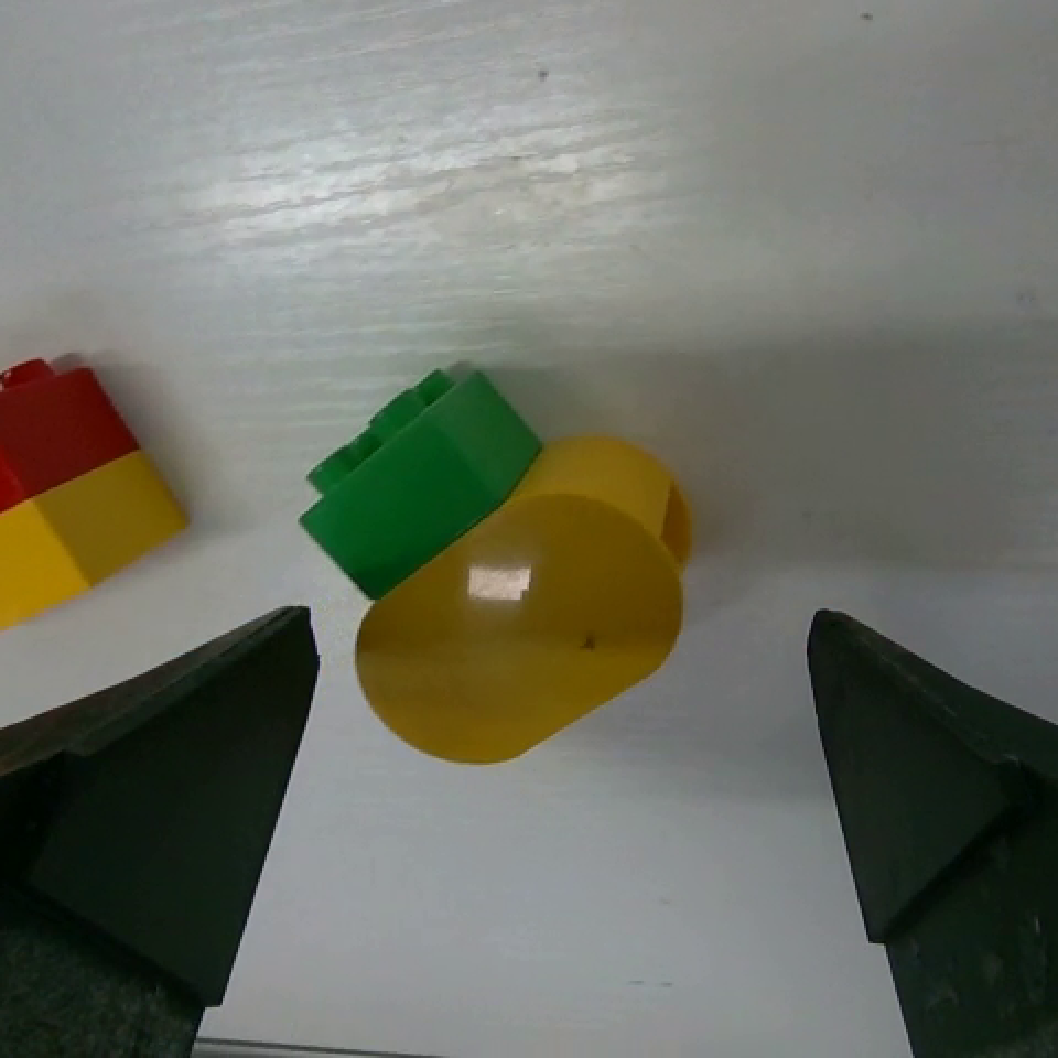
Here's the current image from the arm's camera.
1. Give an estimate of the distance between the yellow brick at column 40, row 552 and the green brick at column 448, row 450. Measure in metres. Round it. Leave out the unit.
0.08
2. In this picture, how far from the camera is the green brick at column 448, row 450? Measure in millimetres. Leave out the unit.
135
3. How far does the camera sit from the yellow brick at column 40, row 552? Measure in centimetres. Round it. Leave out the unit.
16
